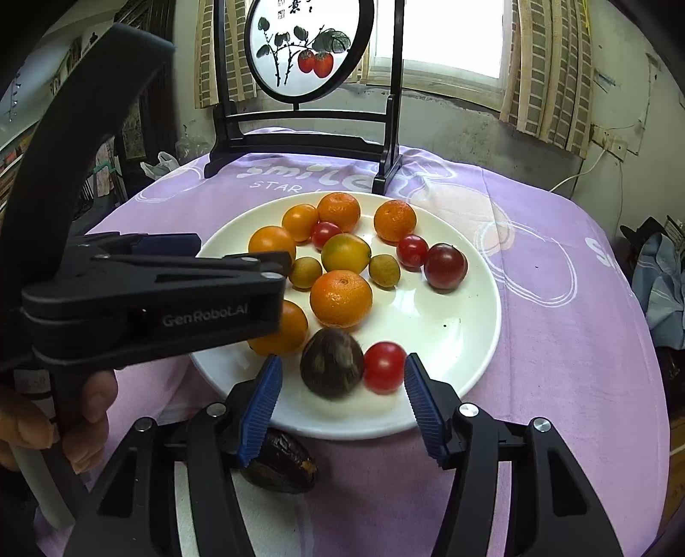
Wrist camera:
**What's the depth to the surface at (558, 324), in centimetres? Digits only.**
19.3

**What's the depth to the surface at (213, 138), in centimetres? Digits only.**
115.3

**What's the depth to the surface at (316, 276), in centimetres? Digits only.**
21.0

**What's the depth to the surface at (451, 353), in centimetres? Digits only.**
17.7

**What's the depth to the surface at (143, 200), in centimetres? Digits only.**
36.1

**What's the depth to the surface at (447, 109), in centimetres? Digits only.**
74.2

